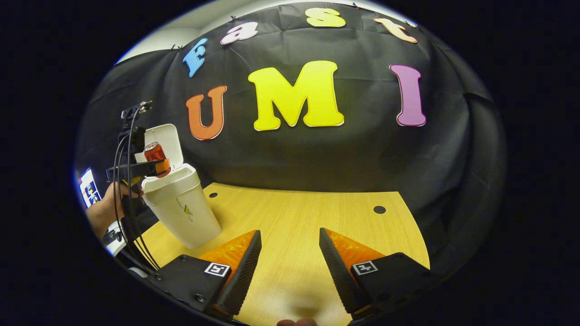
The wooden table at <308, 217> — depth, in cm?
52.4 centimetres.
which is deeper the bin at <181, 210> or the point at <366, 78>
The point at <366, 78>.
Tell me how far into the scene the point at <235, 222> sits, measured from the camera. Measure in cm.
51.2 centimetres.
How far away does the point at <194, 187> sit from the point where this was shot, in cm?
33.8 centimetres.
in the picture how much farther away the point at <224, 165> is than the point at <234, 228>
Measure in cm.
23.5 centimetres.
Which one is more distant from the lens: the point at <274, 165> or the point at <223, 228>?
The point at <274, 165>.
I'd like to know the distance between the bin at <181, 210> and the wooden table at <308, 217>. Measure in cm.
44.5 centimetres.
